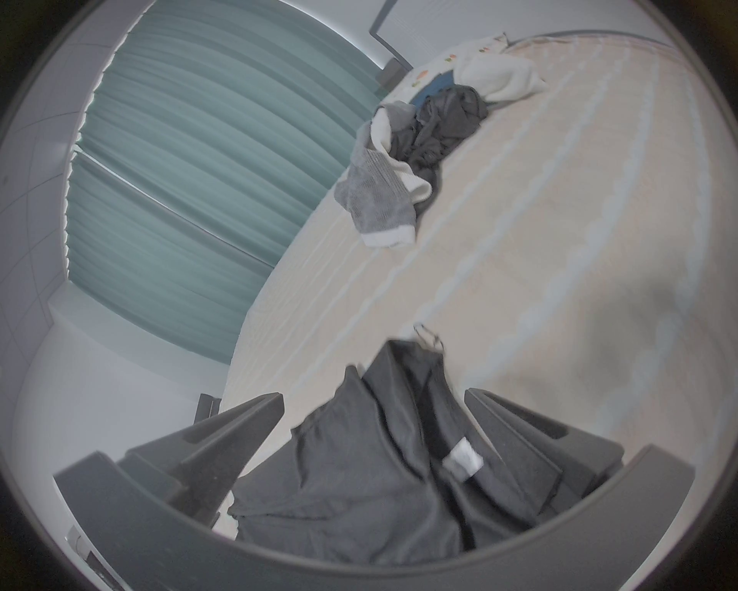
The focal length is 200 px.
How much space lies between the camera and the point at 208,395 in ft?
5.814

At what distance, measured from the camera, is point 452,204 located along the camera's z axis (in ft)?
0.730

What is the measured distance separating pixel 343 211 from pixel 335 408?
52.1cm

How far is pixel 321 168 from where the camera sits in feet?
4.120

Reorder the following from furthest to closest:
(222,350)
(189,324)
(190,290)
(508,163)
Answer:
1. (222,350)
2. (189,324)
3. (190,290)
4. (508,163)

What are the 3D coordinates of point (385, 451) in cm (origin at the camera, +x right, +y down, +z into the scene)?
(1.4, 13.3, 14.3)

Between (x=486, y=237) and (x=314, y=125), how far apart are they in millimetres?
1493

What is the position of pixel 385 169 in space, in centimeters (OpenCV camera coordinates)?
(2.2, -16.0, 22.8)

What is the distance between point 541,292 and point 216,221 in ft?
5.997

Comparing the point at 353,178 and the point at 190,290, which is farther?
the point at 190,290

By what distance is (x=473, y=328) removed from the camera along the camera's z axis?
143 millimetres

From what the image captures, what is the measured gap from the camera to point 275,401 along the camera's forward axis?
0.277ft

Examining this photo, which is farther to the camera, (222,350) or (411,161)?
(222,350)

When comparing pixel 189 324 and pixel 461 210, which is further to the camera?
pixel 189 324

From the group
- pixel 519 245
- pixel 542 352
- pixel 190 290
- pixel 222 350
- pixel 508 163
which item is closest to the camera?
pixel 542 352

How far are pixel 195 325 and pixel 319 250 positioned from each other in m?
2.173

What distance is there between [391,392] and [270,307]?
0.732 meters

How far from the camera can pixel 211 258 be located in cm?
142.0

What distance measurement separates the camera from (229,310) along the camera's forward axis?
1769 millimetres

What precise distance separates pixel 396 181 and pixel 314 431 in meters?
0.337

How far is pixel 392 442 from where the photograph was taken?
5.58 inches

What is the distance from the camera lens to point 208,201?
3.811ft

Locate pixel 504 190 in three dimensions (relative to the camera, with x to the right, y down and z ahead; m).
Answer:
(0.143, -0.110, 0.170)
